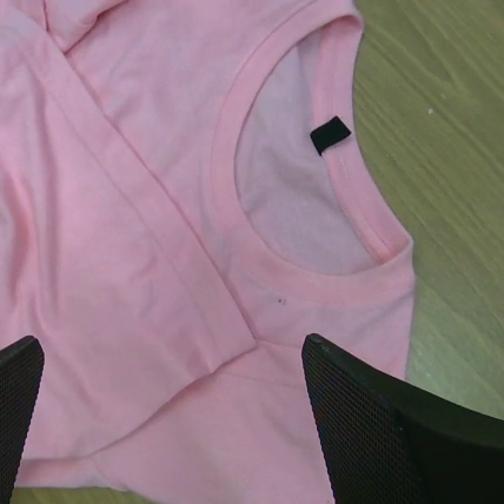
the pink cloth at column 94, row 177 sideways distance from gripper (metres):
left 0.05
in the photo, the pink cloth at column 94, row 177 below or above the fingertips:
above
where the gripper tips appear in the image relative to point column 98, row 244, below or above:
below
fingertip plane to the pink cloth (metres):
0.17
